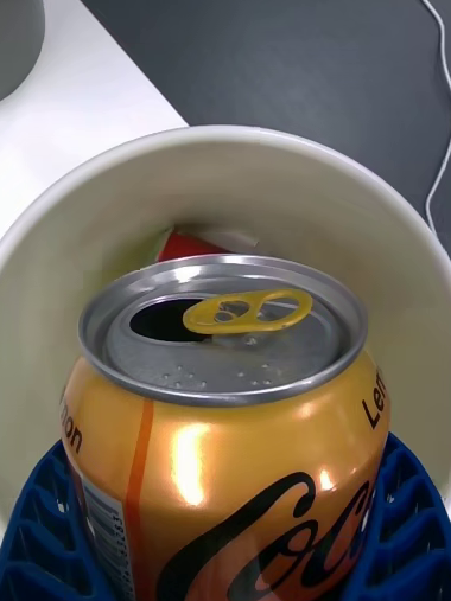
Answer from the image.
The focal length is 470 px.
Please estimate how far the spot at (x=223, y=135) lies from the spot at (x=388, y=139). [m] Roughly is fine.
0.31 m.
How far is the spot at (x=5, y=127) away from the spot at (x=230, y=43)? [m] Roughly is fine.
0.21 m.
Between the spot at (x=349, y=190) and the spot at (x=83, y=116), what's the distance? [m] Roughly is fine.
0.28 m.
